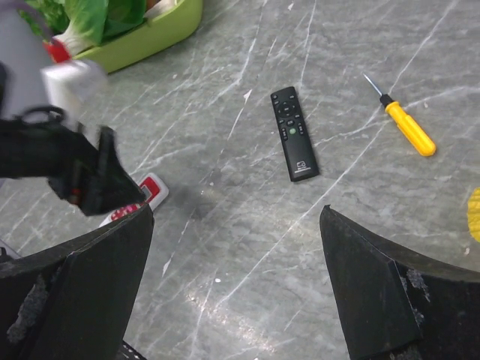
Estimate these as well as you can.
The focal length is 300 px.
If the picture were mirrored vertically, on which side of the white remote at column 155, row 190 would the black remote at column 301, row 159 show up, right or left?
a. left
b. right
b
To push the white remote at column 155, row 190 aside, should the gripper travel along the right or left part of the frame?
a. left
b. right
a
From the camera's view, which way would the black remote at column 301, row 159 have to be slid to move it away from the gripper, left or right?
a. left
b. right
b
